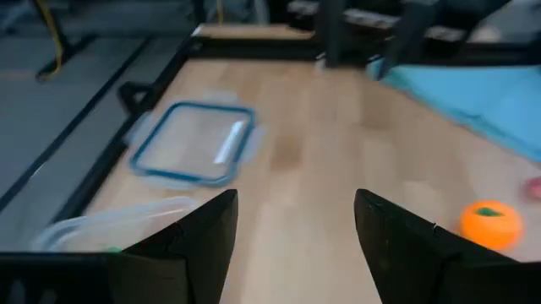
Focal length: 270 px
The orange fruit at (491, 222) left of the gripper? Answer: nope
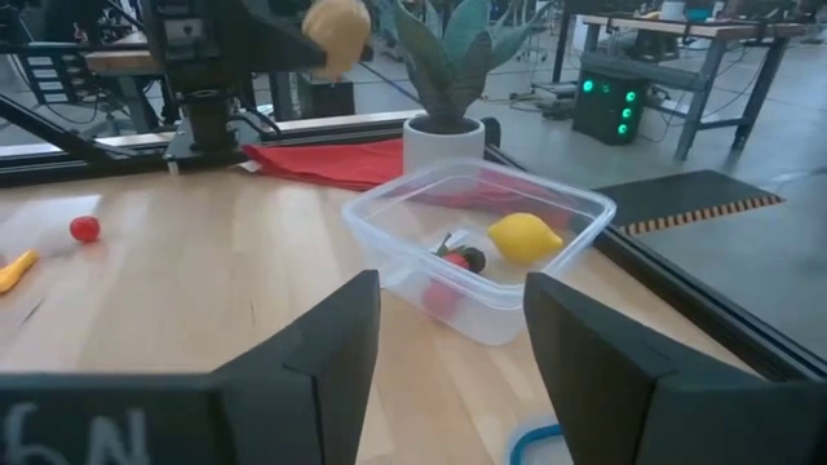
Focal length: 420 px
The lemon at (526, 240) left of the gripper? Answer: nope
